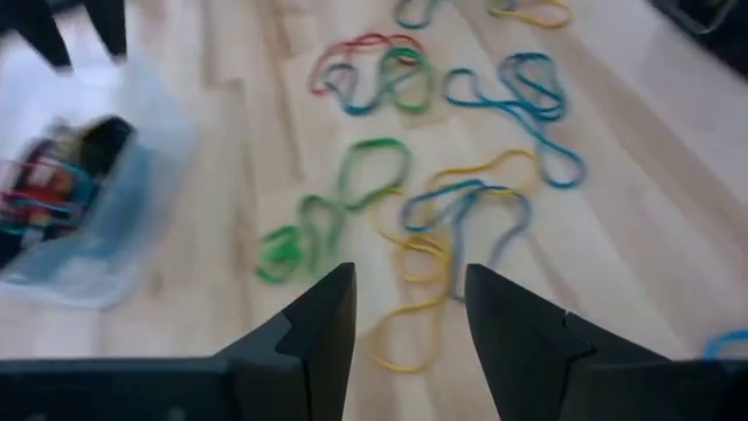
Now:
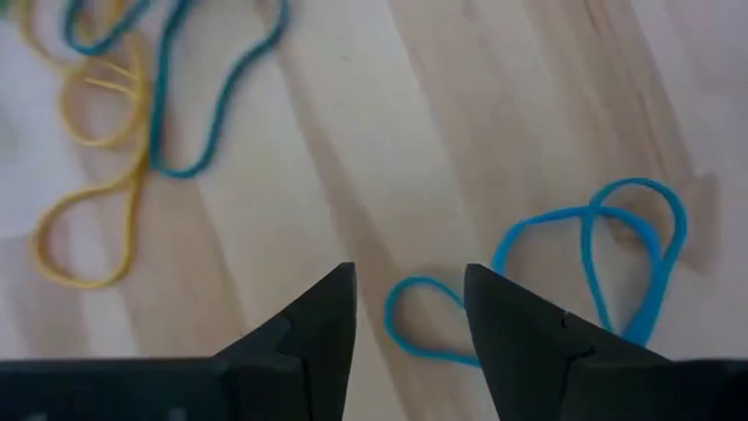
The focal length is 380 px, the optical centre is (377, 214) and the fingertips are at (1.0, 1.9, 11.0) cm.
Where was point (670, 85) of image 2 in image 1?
out of view
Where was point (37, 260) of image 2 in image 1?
[371, 350]
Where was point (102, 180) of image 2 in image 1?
[415, 302]
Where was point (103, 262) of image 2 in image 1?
[413, 356]
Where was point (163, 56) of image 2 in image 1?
[457, 231]
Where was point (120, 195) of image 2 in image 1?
[427, 313]
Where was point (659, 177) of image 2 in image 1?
out of view
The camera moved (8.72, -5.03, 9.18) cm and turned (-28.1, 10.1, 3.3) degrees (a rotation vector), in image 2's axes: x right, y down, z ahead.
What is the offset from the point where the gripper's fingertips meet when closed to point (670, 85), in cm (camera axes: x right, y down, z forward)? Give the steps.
Match in image 1: out of view, so can't triangulate
Estimated depth ~ 13.0 cm
Right of the camera ~ 10.2 cm
Down from the camera ~ -4.5 cm
From the fingertips = (right, down, depth) - fingertips = (10.2, -4.5, 13.0) - (1.0, 1.9, 11.0) = (9.2, -6.4, 2.0) cm
Would closing now pinch that exact spot? no
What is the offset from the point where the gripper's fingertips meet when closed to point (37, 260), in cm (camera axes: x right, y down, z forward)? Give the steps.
Match in image 1: (371, 350)
Lens distortion: small
Corrected for the turn = (371, 350) rotated by (28.1, -10.1, -3.3) degrees = (306, 160)
Shift in x = 306 - 37 = 269 px
Pixels from centre = 306 - 377 = -71 px
Depth = (focal length * move right - pixels from centre * move ahead) / shift = (380 * 8.72 - (-71) * 9.18) / 269 = (3313.6 - (-651.78)) / 269 = 3965.38 / 269 = 14.7 cm
Right of the camera = (x - centre x) * depth / focal length = (37 - 377) * 14.7 / 380 = -13.2 cm
Down from the camera = (y - centre y) * depth / focal length = (260 - 214) * 14.7 / 380 = 1.8 cm
From the fingertips = (right, down, depth) - fingertips = (-13.2, 1.8, 14.7) - (1.0, 1.9, 11.0) = (-14.2, -0.1, 3.7) cm
Would closing now pinch that exact spot? no
